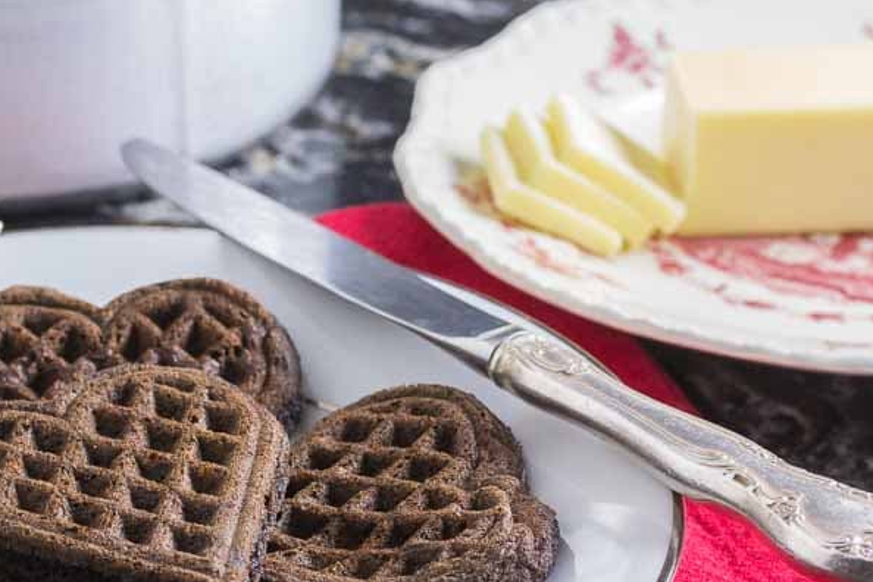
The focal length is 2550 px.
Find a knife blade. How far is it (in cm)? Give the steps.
Pixel: (310, 249)
Edge pixels: (122, 152), (496, 340)
Size in pixels = √((496 - 122)² + (340 - 152)²) = 419 px
True size ≈ 10.1 cm
Depth = focal length × true size / size in pixels = 2550 × 10.1 / 419 = 61.5 cm
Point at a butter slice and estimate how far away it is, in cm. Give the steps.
Pixel: (541, 202)
Edge pixels: (479, 143), (612, 254)
Size in pixels = √((612 - 479)² + (254 - 143)²) = 173 px
True size ≈ 4.5 cm
Depth = focal length × true size / size in pixels = 2550 × 4.5 / 173 = 66.3 cm
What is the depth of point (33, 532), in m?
0.507
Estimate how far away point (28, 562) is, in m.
0.510
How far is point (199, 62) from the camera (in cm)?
66.6
